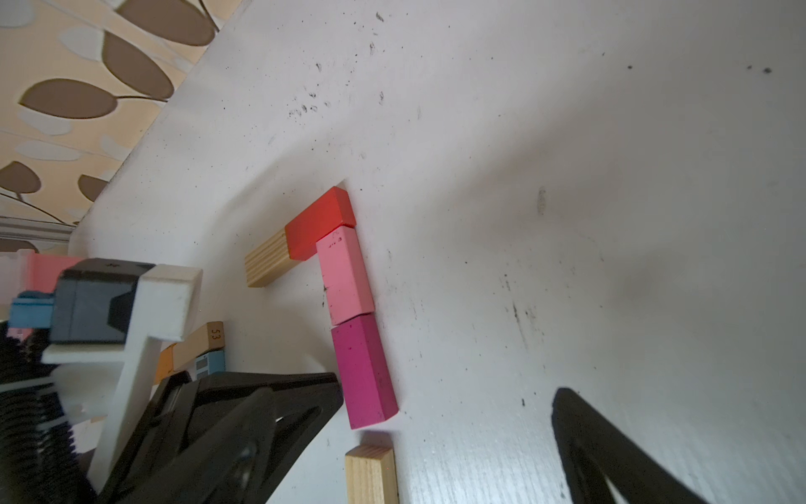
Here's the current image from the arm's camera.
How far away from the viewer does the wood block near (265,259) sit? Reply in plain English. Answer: Around 248mm.
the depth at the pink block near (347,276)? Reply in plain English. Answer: Its depth is about 198mm.
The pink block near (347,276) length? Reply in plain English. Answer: Roughly 59mm.
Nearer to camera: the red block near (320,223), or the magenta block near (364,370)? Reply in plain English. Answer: Should be the magenta block.
